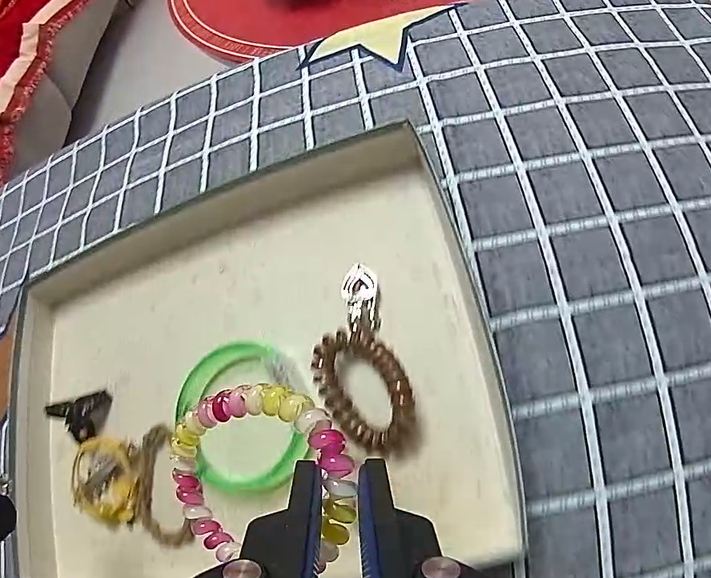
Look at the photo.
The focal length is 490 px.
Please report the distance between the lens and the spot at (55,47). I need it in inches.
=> 45.3 in.
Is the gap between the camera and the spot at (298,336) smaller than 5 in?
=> Nope.
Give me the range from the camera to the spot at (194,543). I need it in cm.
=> 21.8 cm.
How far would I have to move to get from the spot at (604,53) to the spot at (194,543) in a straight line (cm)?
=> 38.3 cm.
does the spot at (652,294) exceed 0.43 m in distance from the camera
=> Nope.
